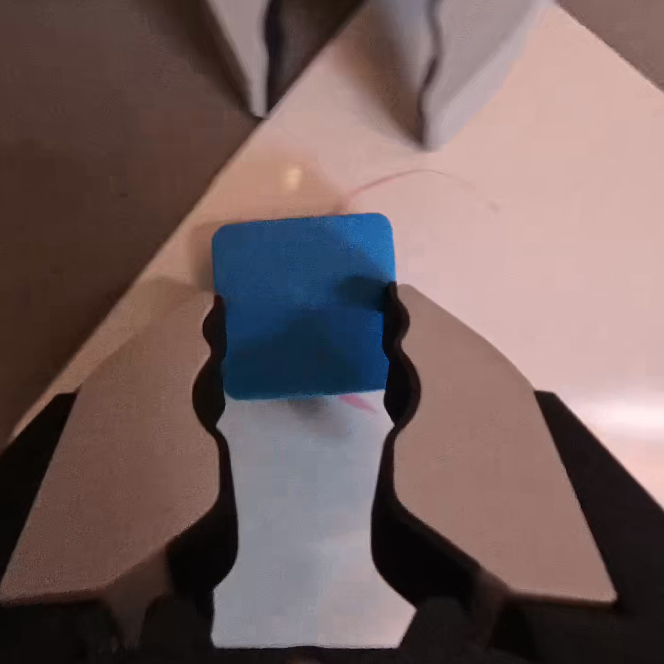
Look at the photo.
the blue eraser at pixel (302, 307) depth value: 141 mm
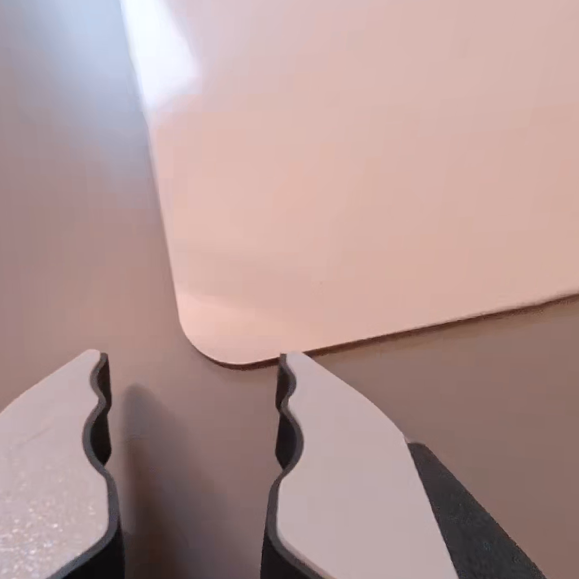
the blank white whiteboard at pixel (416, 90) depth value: 193 mm
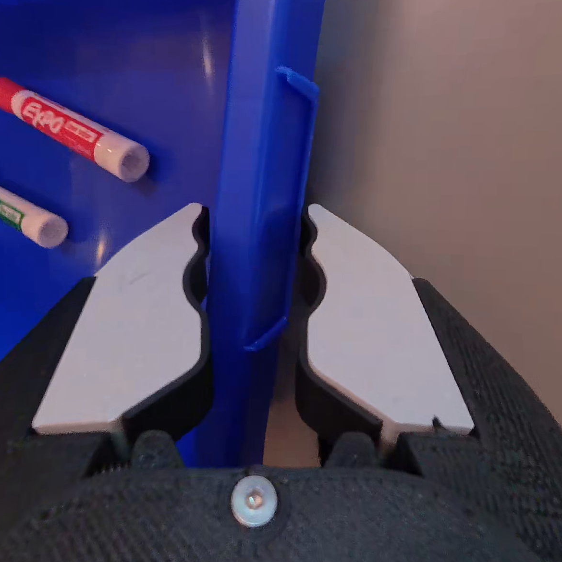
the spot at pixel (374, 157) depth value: 136 mm
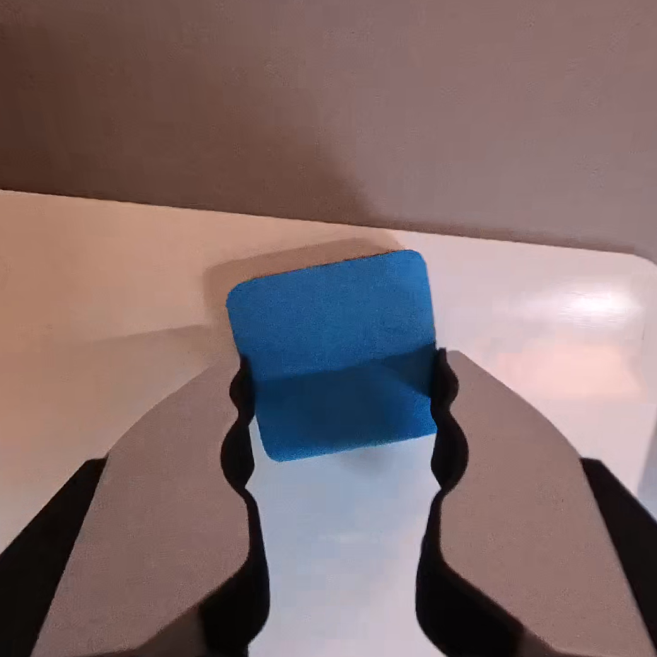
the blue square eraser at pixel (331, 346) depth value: 129 mm
